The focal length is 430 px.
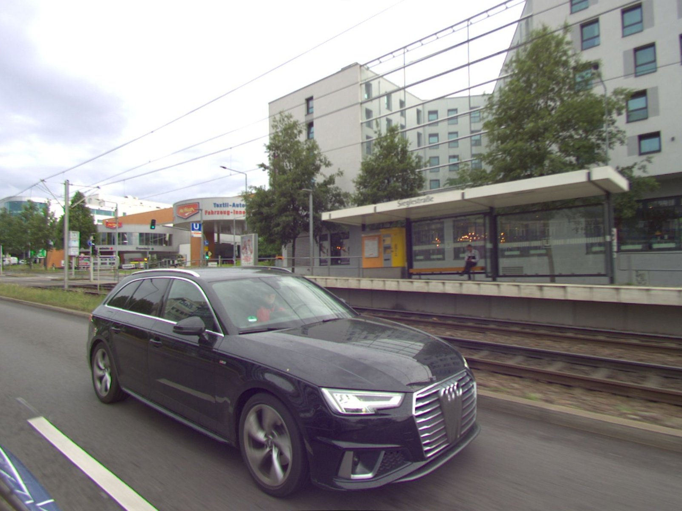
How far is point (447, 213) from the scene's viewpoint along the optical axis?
16.1 m

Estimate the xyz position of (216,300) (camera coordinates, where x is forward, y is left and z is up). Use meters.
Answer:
(5.53, 1.61, -0.57)

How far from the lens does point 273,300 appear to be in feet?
16.9

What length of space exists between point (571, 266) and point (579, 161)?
10331mm

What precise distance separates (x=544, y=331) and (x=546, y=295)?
3.68 ft

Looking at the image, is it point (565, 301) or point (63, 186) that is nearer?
point (565, 301)

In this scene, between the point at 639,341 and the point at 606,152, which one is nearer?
the point at 639,341

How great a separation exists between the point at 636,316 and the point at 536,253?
24.6 m

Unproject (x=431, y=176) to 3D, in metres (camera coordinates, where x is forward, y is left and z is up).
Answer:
(52.36, -11.22, 9.47)

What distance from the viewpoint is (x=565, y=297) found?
36.1 feet

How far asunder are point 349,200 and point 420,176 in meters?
10.0

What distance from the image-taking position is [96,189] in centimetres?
3198

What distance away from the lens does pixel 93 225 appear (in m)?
76.0

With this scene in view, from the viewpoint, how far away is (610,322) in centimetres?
1091

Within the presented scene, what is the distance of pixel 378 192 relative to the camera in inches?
1273

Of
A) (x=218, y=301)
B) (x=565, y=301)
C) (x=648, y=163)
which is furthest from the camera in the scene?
(x=648, y=163)

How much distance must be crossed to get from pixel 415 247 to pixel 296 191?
2145 cm

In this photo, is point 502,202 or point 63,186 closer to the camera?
point 502,202

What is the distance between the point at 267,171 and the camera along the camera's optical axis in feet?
143

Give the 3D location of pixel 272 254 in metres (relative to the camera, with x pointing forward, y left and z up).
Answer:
(58.65, 9.44, 0.23)

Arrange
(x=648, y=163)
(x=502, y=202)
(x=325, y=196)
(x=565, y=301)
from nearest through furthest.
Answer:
(x=565, y=301) → (x=502, y=202) → (x=648, y=163) → (x=325, y=196)

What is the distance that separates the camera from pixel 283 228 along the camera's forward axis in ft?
120

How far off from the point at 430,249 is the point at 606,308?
6.86 meters
